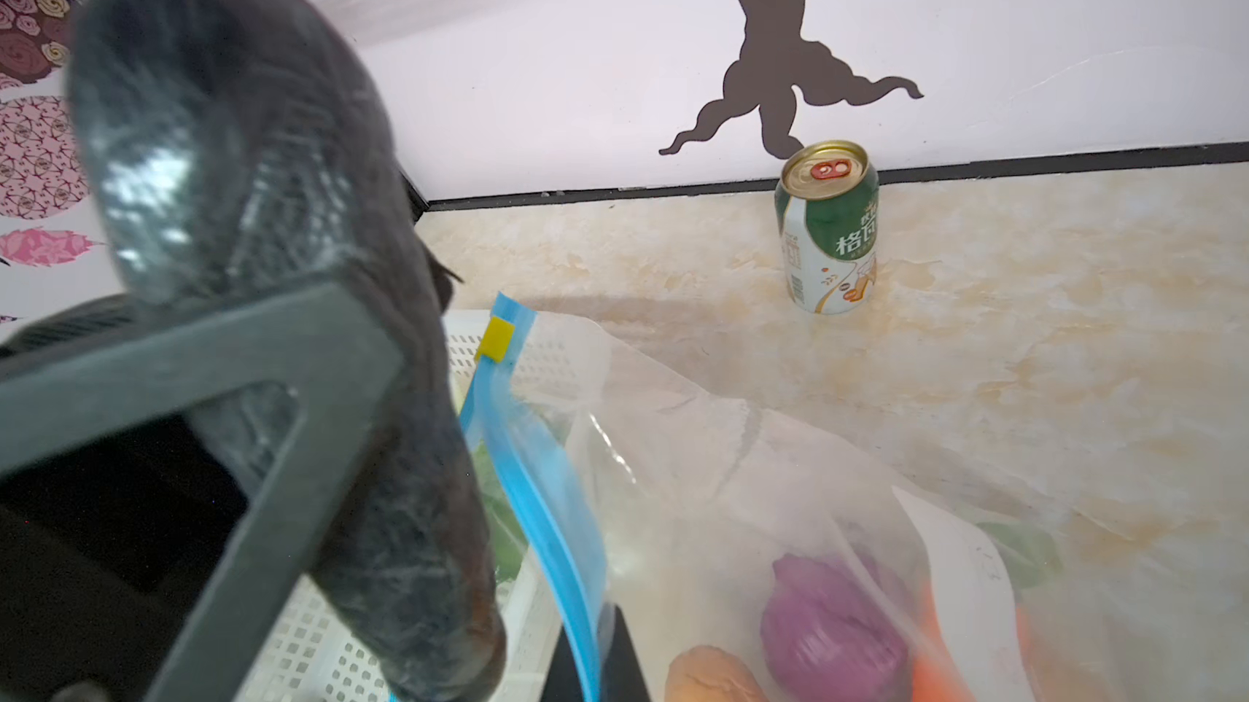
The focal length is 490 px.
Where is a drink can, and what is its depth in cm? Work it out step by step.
Position in the image: (825, 230)
Edge pixels: (777, 225), (876, 229)
Span in pixels = sqrt((876 - 777)**2 + (229 - 225)**2) = 99 px
Physical span ~ 6.4 cm
Distance from the camera = focal length * physical span / span in pixels = 490 * 6.4 / 99 = 31.7 cm
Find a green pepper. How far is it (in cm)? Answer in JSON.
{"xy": [1026, 551], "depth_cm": 27.0}
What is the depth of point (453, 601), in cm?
8.9
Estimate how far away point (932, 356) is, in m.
0.347
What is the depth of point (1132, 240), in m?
0.334
